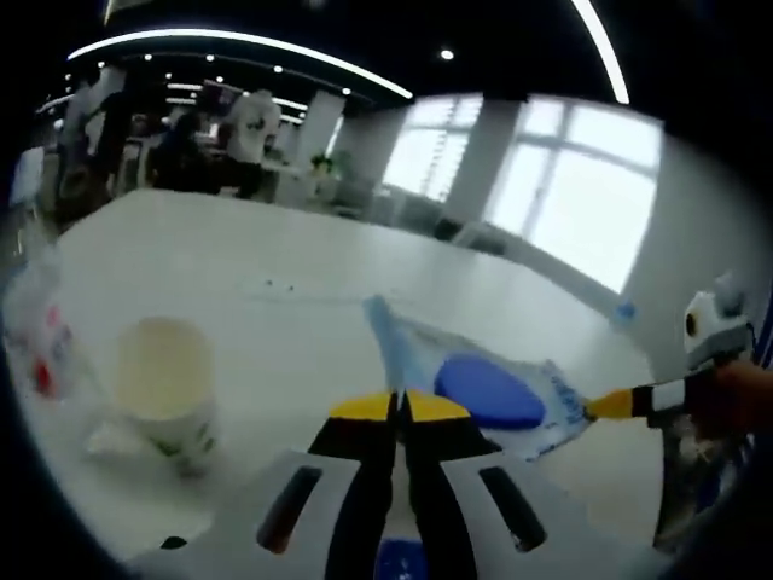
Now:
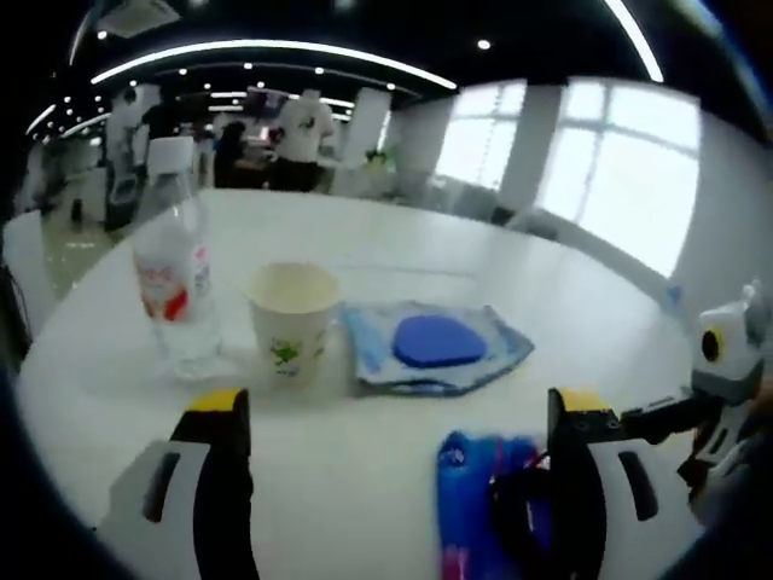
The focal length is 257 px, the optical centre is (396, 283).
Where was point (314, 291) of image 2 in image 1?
[188, 370]
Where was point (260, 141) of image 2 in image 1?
[208, 139]
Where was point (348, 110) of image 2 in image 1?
[301, 113]
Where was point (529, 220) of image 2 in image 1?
[476, 234]
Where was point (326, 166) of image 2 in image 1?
[271, 169]
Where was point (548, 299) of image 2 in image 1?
[501, 327]
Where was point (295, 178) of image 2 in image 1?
[241, 179]
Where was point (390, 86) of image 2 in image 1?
[346, 91]
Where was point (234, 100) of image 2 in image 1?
[193, 94]
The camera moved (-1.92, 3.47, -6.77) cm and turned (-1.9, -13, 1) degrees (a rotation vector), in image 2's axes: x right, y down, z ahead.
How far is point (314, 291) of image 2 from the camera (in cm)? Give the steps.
Match in image 1: (188, 370)
Lens distortion: too large to triangulate
Depth ≈ 17.9 cm
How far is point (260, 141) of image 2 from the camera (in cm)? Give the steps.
Match in image 1: (208, 139)
Lens distortion: too large to triangulate
Depth ≈ 240.2 cm
